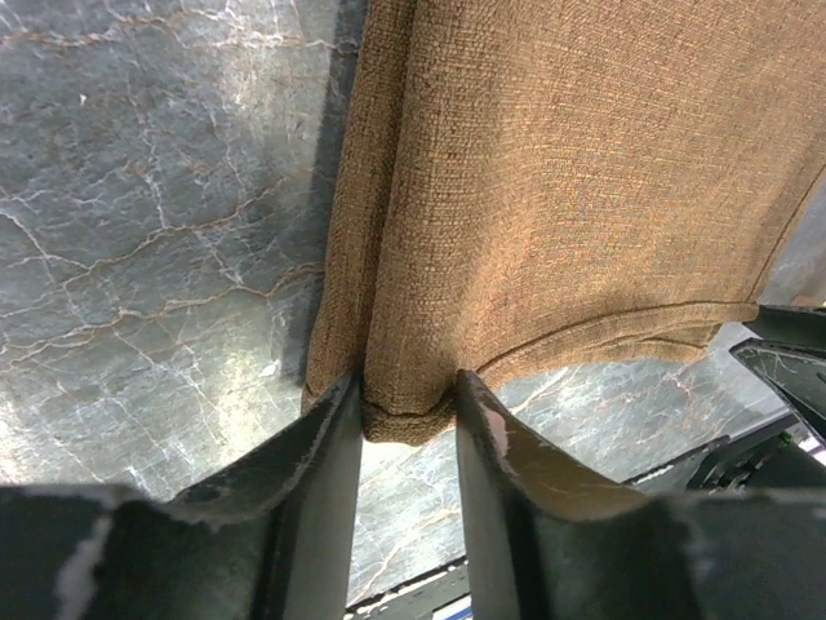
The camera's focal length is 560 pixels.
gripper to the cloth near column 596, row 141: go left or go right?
right
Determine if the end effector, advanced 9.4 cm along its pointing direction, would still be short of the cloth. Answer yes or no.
no
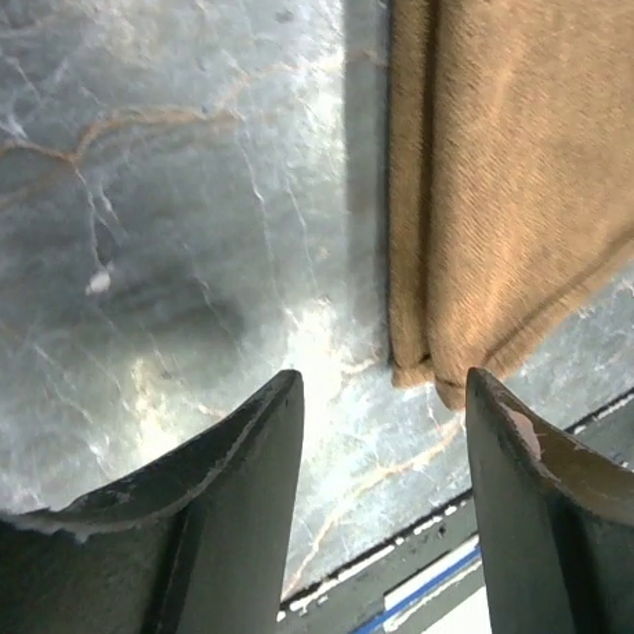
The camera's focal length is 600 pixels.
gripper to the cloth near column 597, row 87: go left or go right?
right
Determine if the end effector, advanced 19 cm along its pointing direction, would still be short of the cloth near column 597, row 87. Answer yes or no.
no
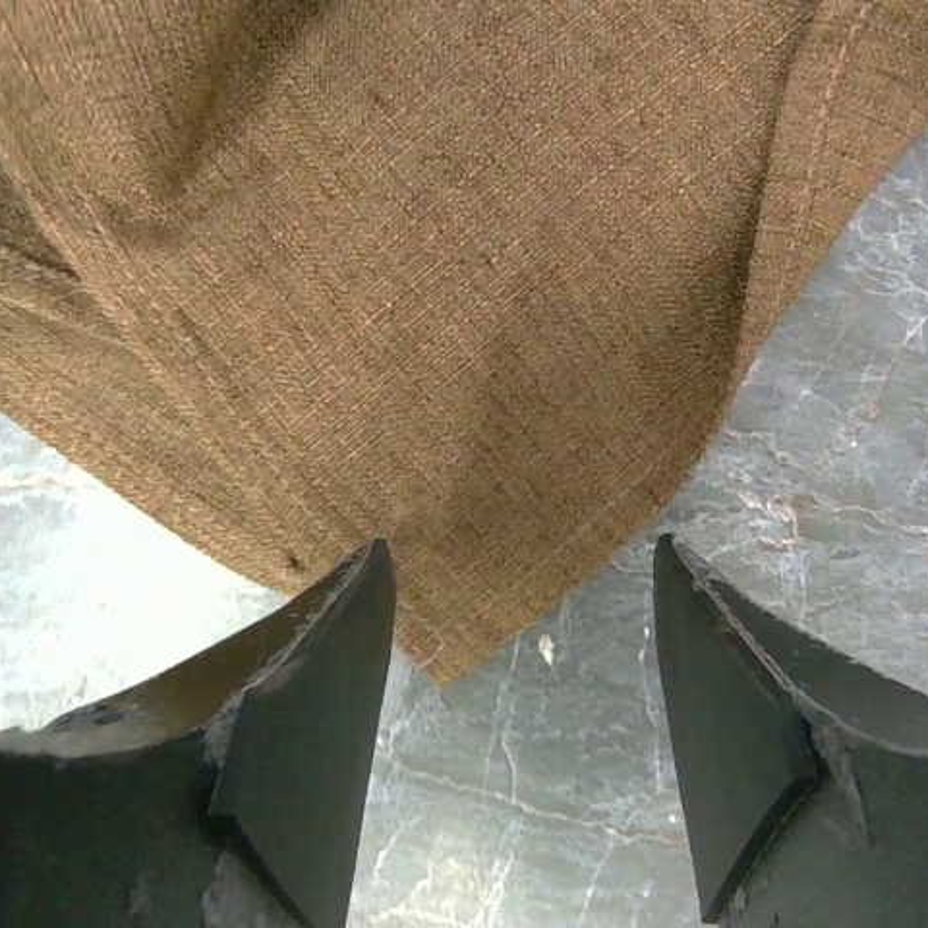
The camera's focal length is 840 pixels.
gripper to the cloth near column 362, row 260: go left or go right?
left
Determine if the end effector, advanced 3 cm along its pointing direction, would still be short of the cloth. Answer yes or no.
yes
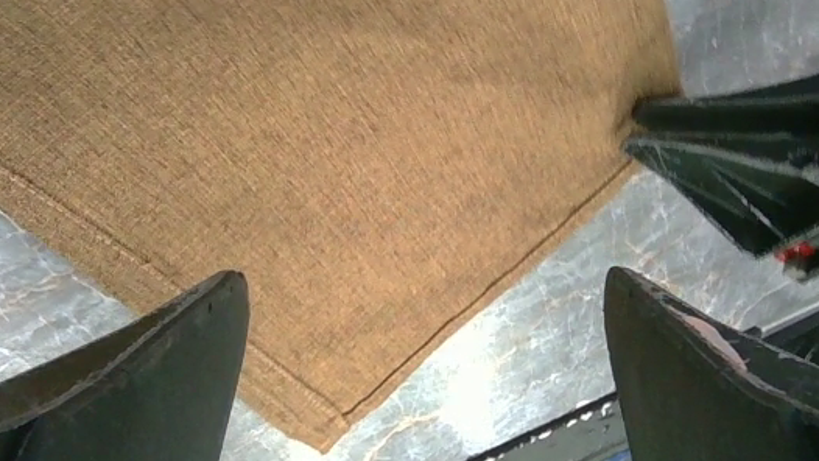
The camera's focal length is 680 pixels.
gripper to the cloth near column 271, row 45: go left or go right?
left
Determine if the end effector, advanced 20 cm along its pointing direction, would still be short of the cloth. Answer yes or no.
no
